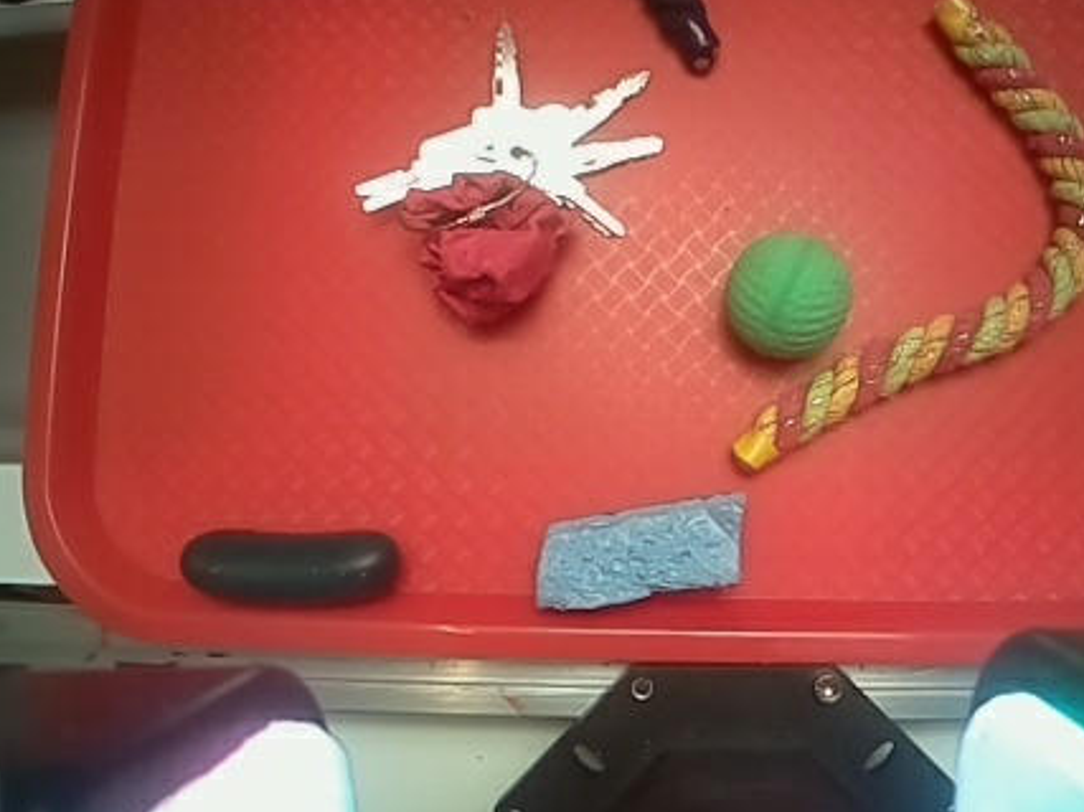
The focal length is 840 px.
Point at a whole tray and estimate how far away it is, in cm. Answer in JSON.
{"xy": [722, 128], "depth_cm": 29.8}
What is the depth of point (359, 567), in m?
0.264
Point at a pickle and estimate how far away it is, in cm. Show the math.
Location: (288, 567)
Edges: (184, 569), (399, 569)
Size in the image = 399 − 184 = 215 px
True size ≈ 7.0 cm
Distance = focal length × true size / size in the image = 840 × 7.0 / 215 = 27.3 cm
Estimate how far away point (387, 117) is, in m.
0.301
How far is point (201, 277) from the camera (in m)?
0.298
